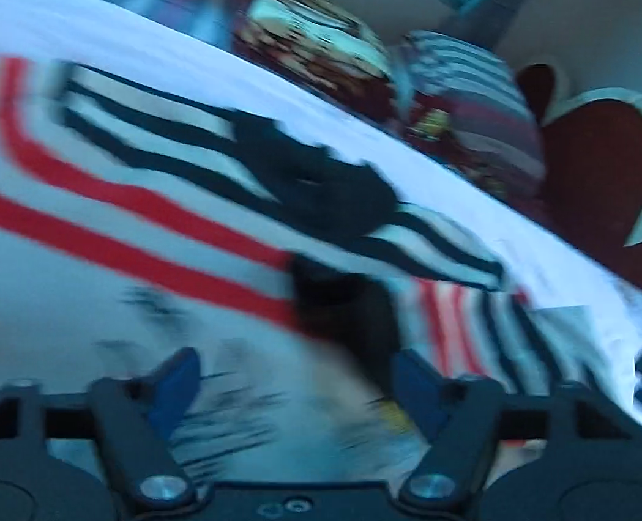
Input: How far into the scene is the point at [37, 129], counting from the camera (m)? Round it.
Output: I'd estimate 0.20m.
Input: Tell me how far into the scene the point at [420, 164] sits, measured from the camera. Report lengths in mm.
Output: Looks like 476mm.
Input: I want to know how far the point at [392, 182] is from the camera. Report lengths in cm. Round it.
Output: I'd estimate 40cm.
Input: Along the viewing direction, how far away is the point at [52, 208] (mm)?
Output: The point at [52, 208] sits about 177mm away.
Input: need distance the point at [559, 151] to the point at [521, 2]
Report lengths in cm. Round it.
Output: Close to 69cm.
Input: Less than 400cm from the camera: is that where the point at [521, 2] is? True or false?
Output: true
